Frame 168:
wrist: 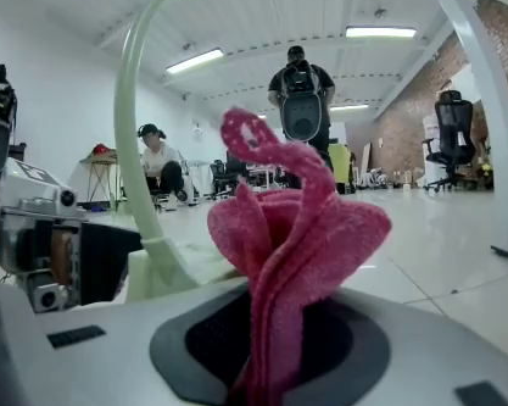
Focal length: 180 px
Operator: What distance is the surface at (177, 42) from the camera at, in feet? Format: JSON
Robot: {"answer_ft": 8.4}
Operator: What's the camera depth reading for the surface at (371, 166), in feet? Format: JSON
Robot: {"answer_ft": 20.5}
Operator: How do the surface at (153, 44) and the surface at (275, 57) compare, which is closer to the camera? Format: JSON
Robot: {"answer": "surface at (153, 44)"}
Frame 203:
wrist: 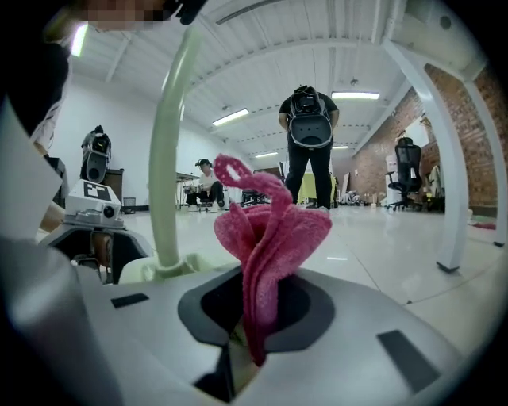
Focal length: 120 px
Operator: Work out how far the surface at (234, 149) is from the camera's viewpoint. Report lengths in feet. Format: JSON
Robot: {"answer_ft": 17.4}
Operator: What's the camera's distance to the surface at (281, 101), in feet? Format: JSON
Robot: {"answer_ft": 8.9}
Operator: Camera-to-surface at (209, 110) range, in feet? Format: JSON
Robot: {"answer_ft": 9.6}
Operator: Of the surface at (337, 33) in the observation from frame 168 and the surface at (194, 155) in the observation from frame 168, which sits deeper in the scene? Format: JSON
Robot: {"answer": "surface at (194, 155) in the observation from frame 168"}
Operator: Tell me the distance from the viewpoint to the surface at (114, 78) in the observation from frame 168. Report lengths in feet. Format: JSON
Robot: {"answer_ft": 8.3}
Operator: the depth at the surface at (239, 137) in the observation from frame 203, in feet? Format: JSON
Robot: {"answer_ft": 15.6}
